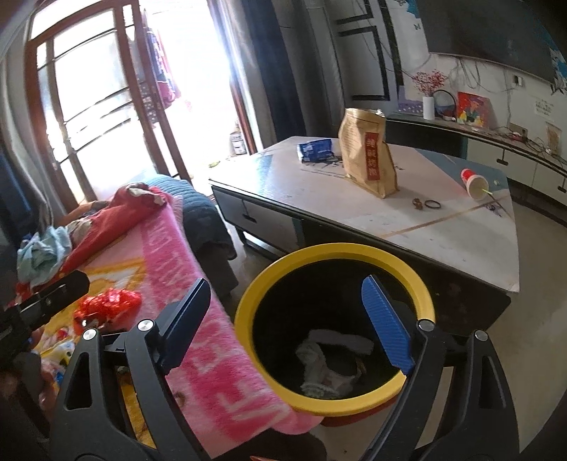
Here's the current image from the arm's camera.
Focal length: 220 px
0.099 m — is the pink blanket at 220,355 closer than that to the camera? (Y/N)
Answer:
N.
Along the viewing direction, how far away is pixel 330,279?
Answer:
0.383 m.
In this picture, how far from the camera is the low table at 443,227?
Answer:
0.442 m.
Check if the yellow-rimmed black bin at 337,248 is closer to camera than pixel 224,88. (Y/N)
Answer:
Y.
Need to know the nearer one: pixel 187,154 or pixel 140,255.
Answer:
Pixel 140,255.
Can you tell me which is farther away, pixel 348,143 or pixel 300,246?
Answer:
Pixel 300,246.
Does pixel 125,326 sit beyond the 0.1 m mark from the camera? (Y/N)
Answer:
Y.
